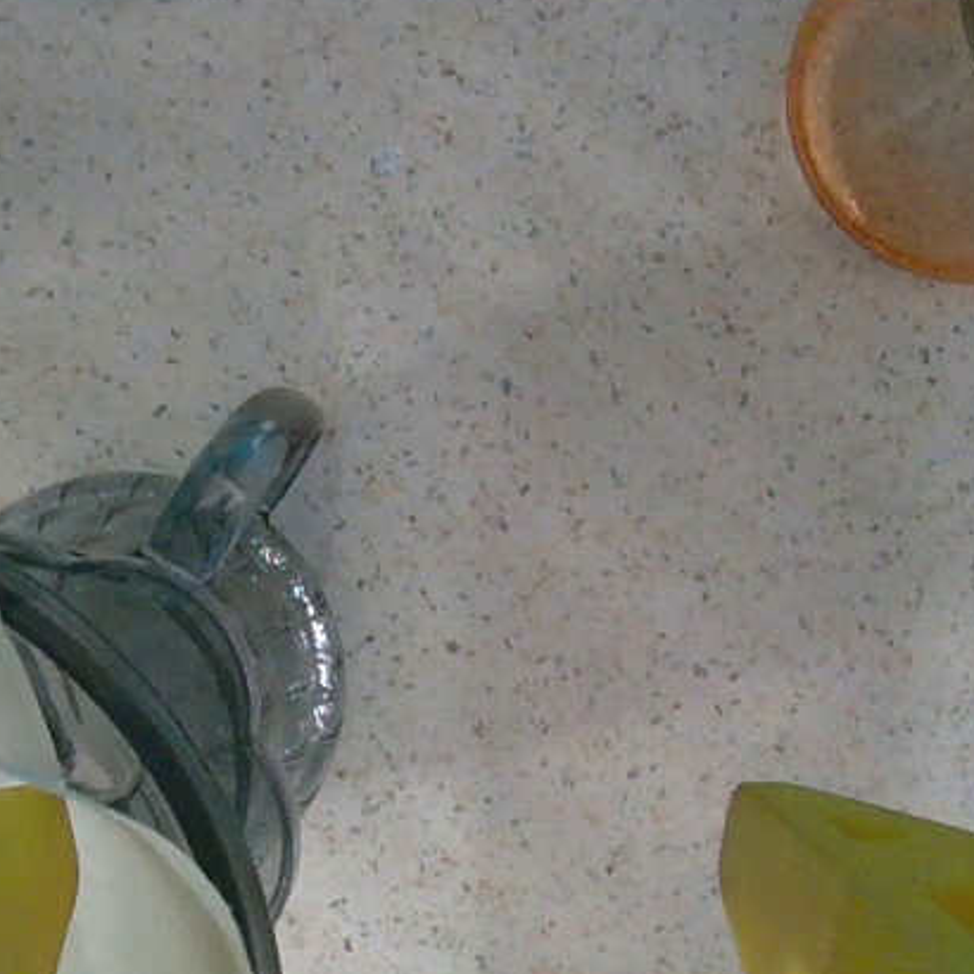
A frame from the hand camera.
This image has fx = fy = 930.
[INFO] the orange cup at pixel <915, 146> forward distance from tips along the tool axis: 0.219 m
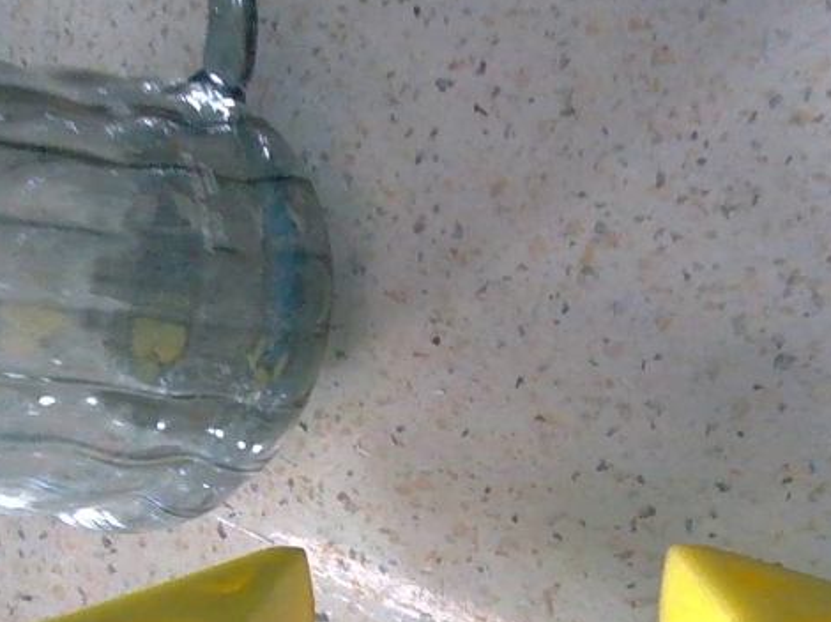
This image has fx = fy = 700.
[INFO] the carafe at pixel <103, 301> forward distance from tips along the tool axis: 0.032 m
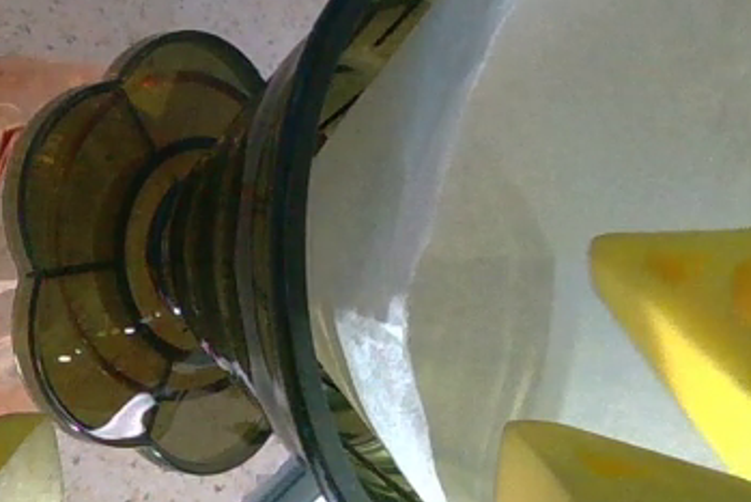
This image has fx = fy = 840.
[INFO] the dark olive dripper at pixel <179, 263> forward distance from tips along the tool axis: 0.067 m
